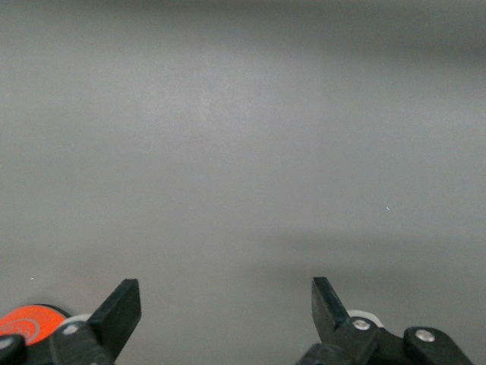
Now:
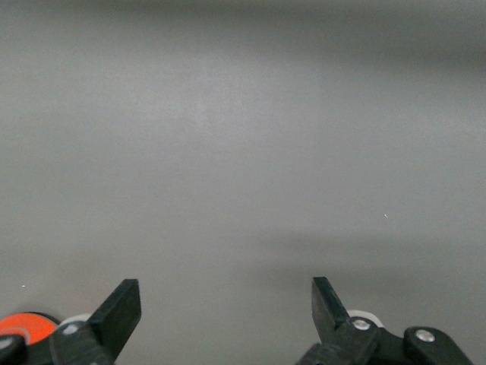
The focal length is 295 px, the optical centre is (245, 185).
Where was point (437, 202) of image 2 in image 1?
[438, 195]
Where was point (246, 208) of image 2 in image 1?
[249, 202]
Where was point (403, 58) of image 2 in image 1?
[405, 52]
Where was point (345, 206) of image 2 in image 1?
[347, 199]
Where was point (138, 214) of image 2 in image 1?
[143, 208]
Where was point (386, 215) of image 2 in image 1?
[388, 208]
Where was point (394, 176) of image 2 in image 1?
[396, 169]
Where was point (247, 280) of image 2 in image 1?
[250, 273]
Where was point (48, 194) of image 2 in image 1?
[55, 188]
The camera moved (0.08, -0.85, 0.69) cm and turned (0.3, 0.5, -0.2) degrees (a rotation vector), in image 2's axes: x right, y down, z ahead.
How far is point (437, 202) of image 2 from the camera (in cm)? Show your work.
Match in image 1: (438, 195)
Lens distortion: small
Without the rotation = (438, 195) rotated by (-0.3, -0.5, 0.2) degrees = (434, 197)
Shift in y = 197 - 202 = -5 px, too small to triangulate
Estimated depth ~ 53.1 cm
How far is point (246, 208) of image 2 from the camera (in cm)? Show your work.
Match in image 1: (249, 202)
Lens distortion: small
Without the rotation = (249, 202) rotated by (-0.3, -0.5, 0.2) degrees = (246, 204)
Shift in y = 204 - 208 = -4 px, too small to triangulate
Estimated depth ~ 55.0 cm
